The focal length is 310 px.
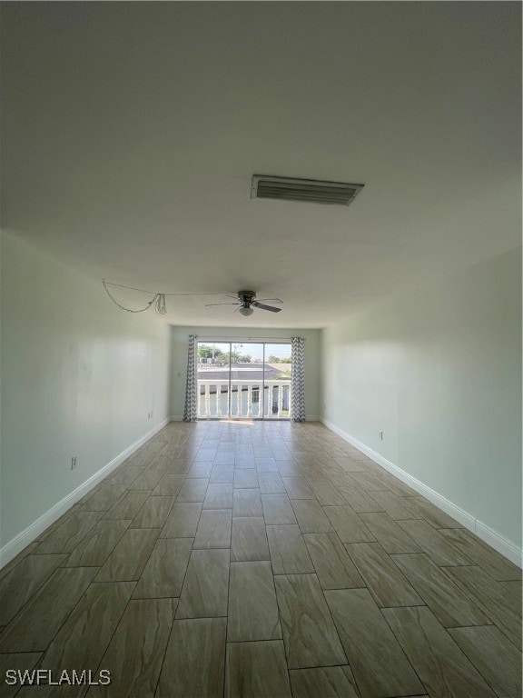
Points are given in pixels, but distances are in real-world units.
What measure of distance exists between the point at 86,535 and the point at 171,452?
2.28 m

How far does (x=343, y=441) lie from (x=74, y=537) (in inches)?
171

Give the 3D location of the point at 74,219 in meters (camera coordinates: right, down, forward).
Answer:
(-1.14, -0.79, 1.90)

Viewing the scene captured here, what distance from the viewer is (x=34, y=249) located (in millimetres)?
2385

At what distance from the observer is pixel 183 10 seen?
782 mm

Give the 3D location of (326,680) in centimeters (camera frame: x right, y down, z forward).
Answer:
(29, 147, 138)

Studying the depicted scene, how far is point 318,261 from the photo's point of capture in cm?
261

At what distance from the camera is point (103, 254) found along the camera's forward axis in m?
2.53

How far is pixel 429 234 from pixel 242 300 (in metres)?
2.15

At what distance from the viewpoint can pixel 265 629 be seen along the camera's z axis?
1623 millimetres

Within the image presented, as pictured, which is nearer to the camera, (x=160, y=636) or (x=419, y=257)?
(x=160, y=636)

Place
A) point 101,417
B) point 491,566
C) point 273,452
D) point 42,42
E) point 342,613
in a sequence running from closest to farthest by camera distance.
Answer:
point 42,42
point 342,613
point 491,566
point 101,417
point 273,452

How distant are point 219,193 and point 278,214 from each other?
38 centimetres

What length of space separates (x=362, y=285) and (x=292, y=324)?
335cm

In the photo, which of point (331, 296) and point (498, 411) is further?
point (331, 296)

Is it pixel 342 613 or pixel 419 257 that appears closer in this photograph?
pixel 342 613

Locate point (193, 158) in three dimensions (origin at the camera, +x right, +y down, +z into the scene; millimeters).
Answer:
(-287, -808, 1320)

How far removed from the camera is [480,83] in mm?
957

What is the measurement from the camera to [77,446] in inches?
120

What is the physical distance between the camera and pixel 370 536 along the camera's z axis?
8.18 ft

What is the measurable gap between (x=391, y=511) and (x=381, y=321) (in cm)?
247

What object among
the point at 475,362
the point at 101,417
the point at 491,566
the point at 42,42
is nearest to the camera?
the point at 42,42

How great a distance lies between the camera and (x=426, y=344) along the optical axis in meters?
3.31
